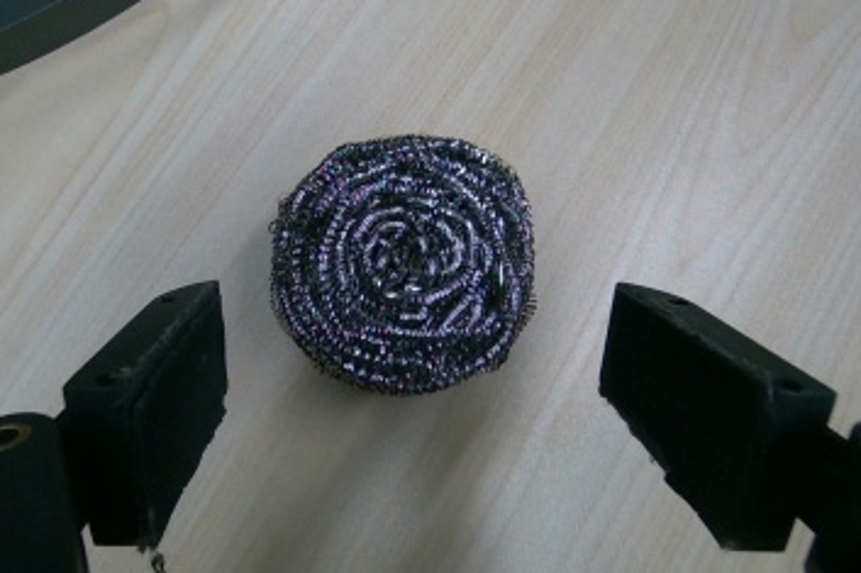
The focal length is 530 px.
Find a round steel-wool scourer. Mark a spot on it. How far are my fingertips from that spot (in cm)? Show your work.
Where the fingertips would meet: at (413, 315), depth ~ 11.4 cm
Round steel-wool scourer: at (401, 259), depth ~ 10.5 cm
Ahead = object depth - fingertip depth = 10.5 - 11.4 = -0.9 cm
Right of the fingertips ~ -0.3 cm
Down from the fingertips ~ -1.2 cm
Total distance = sqrt(ahead**2 + right**2 + down**2) = sqrt((-0.9)**2 + (-0.3)**2 + (-1.2)**2) = 1.5 cm
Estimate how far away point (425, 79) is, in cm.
15.7
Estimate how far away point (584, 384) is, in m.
0.141
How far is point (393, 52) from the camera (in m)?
0.158
